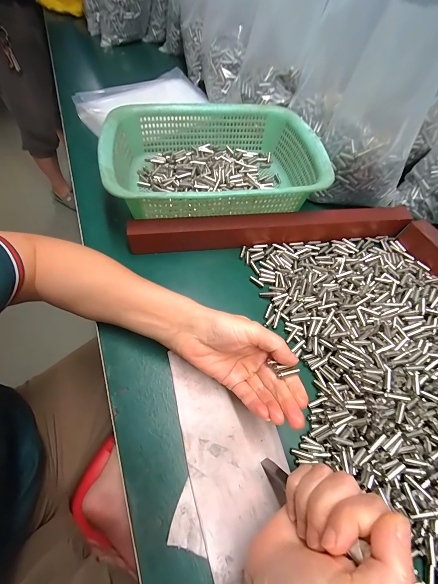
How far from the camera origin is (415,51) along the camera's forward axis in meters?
0.335

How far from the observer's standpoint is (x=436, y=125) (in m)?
0.397

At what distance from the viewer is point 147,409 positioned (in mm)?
244

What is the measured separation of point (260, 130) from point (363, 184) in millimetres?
196

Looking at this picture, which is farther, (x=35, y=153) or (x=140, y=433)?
(x=35, y=153)

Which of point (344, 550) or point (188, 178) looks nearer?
point (344, 550)

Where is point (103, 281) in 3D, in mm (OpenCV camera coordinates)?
(-114, -10, 251)

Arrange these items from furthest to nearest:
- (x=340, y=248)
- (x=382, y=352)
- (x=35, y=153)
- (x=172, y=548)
(x=35, y=153) → (x=340, y=248) → (x=382, y=352) → (x=172, y=548)

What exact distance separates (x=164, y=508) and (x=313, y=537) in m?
0.121

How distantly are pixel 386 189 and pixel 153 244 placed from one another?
0.353m

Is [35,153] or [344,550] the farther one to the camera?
[35,153]

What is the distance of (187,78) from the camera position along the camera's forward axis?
1.971 feet

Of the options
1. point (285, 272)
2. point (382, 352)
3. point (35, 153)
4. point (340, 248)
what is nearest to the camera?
point (382, 352)

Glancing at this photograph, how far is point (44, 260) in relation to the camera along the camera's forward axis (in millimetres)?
256

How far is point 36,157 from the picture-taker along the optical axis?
3.893ft

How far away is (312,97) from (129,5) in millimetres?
528

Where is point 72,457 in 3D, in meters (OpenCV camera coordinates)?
(-0.234, 0.265, 0.395)

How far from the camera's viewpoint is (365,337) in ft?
0.911

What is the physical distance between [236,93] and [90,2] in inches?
21.91

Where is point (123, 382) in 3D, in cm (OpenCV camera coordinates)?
(-9.7, 9.3, 25.5)

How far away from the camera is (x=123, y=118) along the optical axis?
0.384 meters

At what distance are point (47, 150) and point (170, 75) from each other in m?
0.921

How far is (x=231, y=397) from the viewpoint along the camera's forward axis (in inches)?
10.04
